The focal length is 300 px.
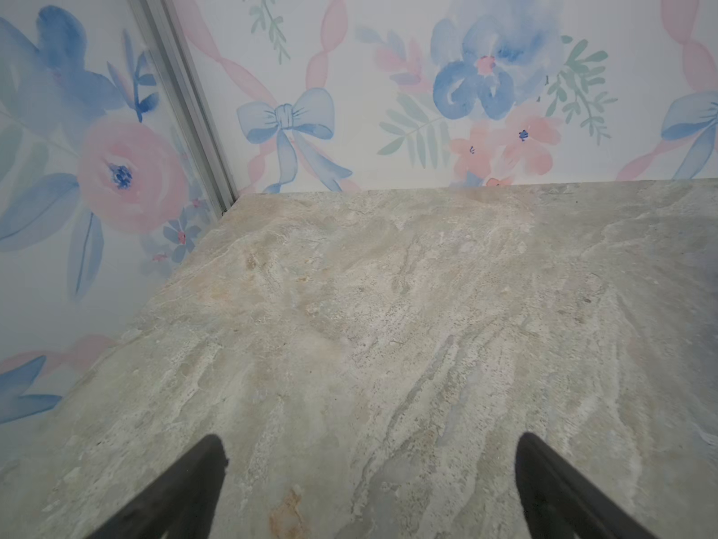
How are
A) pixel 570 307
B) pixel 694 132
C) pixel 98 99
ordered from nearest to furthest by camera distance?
1. pixel 570 307
2. pixel 98 99
3. pixel 694 132

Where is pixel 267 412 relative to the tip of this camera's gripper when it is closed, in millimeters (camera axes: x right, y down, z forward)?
(-67, 42, 120)

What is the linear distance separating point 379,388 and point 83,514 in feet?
0.61

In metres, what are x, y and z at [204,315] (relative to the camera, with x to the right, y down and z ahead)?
(-0.149, 0.042, 0.299)

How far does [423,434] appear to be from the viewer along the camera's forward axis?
18.7 centimetres

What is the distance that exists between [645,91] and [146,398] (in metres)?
0.61

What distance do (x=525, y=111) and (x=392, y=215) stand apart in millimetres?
219

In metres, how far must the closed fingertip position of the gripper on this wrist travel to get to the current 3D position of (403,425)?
0.11

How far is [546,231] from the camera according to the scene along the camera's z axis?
1.095ft

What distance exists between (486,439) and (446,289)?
5.13 inches

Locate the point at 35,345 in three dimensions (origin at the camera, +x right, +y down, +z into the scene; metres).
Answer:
(-0.281, 0.062, 0.274)

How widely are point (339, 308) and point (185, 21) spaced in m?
0.41

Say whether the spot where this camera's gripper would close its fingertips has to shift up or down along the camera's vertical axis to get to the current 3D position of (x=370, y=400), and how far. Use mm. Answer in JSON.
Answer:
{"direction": "down", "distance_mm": 34}

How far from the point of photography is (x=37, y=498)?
0.19 metres

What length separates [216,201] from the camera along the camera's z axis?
0.50 meters

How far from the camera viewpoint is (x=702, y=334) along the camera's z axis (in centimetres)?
21.3

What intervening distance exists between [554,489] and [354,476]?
0.13 m

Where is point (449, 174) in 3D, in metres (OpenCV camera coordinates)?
(0.137, -0.132, 0.449)

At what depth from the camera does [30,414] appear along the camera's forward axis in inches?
10.56

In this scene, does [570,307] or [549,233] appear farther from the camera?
[549,233]

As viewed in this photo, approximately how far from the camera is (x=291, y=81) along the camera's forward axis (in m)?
0.42

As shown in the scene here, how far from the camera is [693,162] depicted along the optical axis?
39.2 cm

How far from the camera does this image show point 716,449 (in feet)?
0.52

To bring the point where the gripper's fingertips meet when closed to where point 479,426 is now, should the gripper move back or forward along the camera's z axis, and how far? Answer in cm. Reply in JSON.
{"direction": "forward", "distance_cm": 9.3}

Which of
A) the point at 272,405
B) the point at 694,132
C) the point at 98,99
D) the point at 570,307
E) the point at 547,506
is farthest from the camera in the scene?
the point at 694,132

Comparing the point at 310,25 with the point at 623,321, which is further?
the point at 310,25

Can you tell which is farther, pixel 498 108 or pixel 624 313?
pixel 498 108
